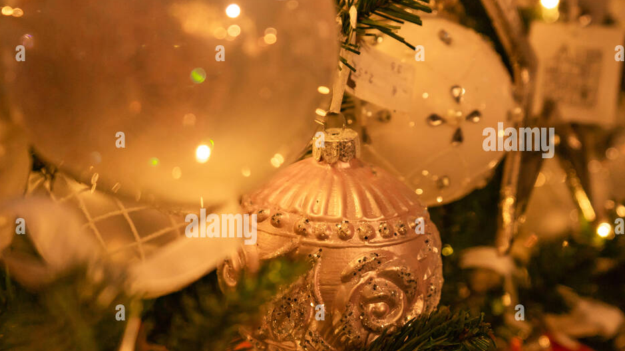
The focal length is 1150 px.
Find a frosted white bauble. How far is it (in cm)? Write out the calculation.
Pixel: (442, 112)
Edge pixels: (422, 202), (459, 24)
Span in the image = √((459 - 422)² + (202 - 24)²) = 182 px
Actual span ≈ 8.0 cm
Distance = focal length × actual span / span in the image = 1150 × 8.0 / 182 = 50.5 cm
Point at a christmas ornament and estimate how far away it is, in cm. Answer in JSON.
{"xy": [339, 252], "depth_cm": 41.4}
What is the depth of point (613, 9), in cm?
76.8
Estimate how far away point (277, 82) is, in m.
0.331
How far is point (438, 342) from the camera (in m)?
0.407
